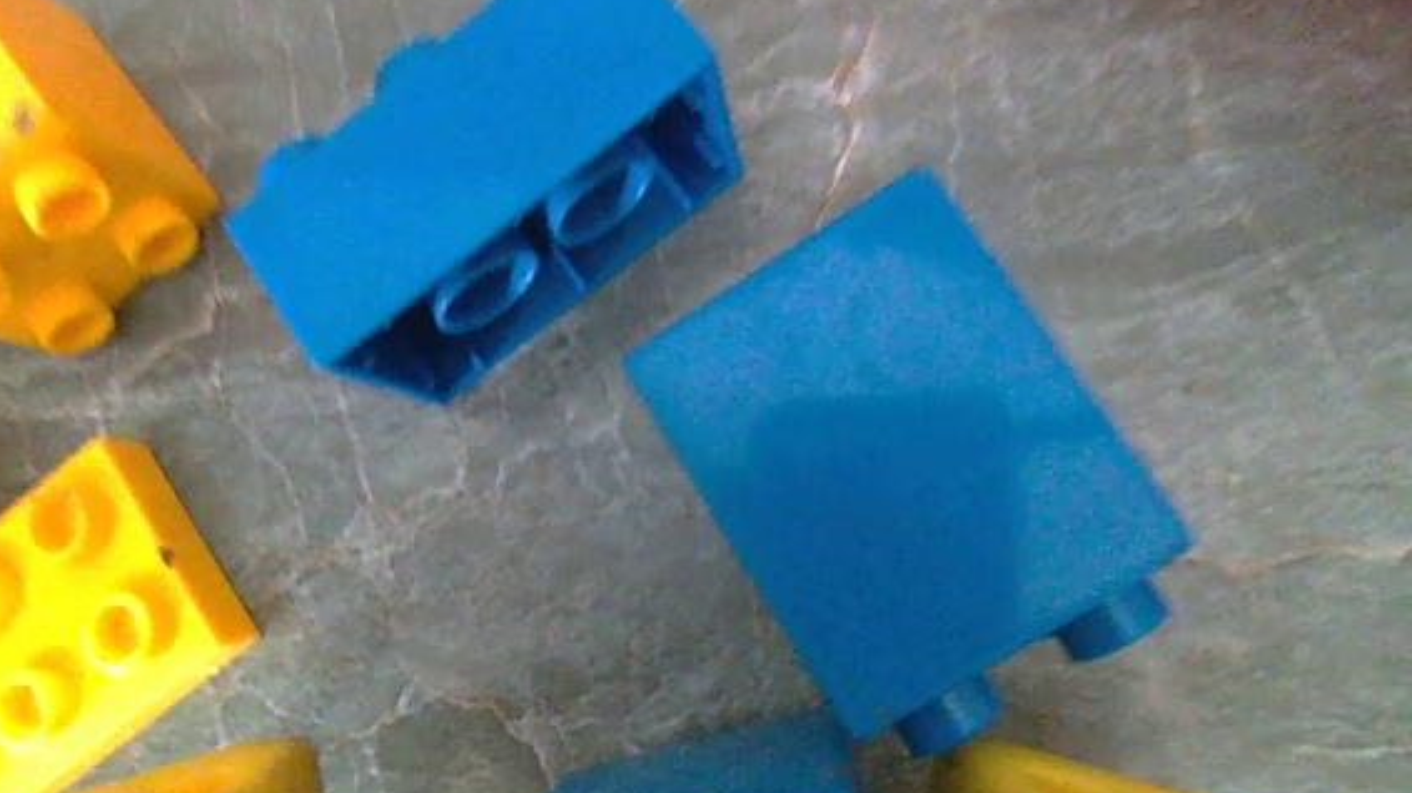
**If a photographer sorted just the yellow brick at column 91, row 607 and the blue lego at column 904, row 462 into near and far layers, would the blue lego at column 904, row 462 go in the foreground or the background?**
The foreground

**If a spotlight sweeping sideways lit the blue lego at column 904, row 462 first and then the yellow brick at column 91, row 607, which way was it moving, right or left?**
Left

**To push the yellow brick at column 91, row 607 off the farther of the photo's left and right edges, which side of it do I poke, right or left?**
Left

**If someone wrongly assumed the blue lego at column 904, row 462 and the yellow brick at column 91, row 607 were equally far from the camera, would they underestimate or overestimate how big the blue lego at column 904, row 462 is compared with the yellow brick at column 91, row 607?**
Overestimate

